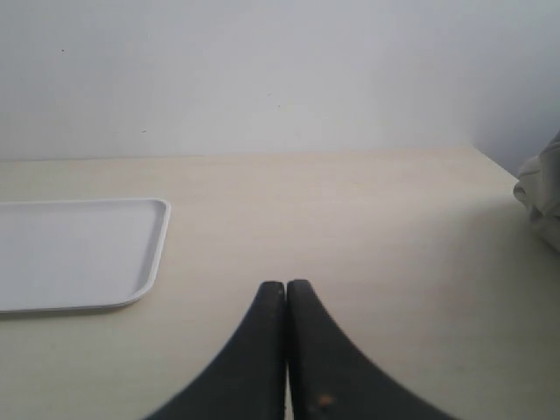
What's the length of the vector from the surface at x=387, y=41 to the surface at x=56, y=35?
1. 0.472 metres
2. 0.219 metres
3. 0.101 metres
1
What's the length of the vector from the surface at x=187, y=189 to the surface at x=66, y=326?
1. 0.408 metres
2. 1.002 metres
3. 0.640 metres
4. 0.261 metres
4
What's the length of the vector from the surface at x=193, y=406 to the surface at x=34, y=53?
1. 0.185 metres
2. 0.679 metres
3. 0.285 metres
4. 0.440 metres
2
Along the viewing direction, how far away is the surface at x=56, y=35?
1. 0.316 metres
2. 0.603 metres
2
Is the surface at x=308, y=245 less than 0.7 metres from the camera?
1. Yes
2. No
1
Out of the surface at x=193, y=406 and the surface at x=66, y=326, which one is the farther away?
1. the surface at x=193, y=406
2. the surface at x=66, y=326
2
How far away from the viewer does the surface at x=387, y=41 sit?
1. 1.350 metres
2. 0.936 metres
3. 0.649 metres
3
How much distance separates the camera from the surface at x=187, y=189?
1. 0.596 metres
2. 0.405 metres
1
